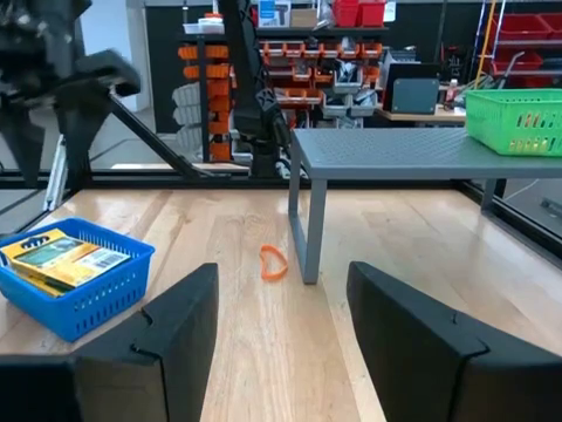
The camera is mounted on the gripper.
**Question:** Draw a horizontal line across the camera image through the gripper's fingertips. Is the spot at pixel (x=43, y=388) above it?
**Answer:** No.

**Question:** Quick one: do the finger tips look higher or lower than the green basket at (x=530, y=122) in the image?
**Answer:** The finger tips are lower in the image.

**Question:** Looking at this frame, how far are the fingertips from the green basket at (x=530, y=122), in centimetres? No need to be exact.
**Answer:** Approximately 40 cm.

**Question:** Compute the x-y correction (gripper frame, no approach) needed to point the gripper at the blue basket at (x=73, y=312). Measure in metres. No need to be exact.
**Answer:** You'd move 0.16 m left and 0.14 m down.

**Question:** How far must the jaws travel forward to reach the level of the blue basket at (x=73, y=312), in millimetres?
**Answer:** 178 mm forward.

